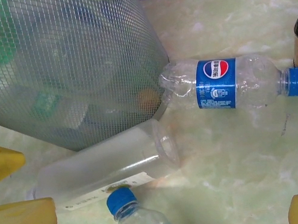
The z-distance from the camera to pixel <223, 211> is 23.4 centimeters.
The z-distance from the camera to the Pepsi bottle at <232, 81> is 23.7 centimeters.
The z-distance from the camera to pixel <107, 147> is 27.2 centimeters.
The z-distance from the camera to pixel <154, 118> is 31.2 centimeters.
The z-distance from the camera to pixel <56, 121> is 24.4 centimeters.
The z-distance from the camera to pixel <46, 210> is 9.2 centimeters.
